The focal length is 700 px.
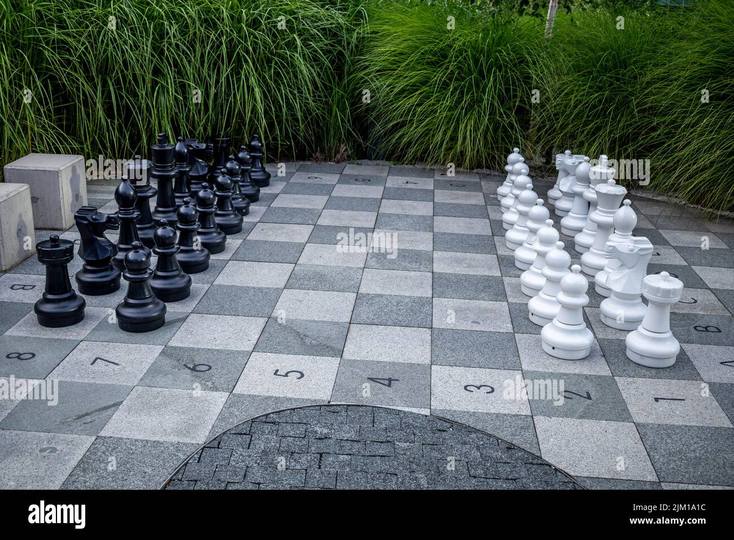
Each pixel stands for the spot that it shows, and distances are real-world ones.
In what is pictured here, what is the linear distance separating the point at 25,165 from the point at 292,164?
2.45m

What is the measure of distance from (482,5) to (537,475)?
5.58 m

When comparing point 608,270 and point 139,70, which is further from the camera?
point 139,70

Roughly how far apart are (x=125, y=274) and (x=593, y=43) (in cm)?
445

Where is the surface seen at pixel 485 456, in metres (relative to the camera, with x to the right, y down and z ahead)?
(0.41, 0.64, 2.42)

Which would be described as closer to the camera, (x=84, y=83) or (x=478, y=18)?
(x=84, y=83)

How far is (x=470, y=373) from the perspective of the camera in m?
3.04

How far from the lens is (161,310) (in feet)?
11.0

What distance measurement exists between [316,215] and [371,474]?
3.02 metres

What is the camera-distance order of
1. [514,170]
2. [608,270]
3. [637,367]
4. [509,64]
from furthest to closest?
[509,64] → [514,170] → [608,270] → [637,367]

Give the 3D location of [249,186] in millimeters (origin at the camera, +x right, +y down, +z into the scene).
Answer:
(-884, -629, 5281)

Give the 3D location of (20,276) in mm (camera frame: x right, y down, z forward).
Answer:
(-1934, 36, 3928)

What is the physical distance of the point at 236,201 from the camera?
4953 mm

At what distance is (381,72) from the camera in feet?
21.4

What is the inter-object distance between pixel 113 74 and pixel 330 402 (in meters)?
3.98

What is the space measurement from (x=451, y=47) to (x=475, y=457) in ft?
15.3

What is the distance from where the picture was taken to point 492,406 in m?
2.77

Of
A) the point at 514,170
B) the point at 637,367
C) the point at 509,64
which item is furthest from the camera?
the point at 509,64

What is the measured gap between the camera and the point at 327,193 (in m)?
5.65

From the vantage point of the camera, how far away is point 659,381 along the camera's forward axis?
9.94 ft

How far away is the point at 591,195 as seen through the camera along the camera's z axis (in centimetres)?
456

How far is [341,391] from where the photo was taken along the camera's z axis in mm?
2842

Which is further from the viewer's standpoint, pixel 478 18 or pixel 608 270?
pixel 478 18
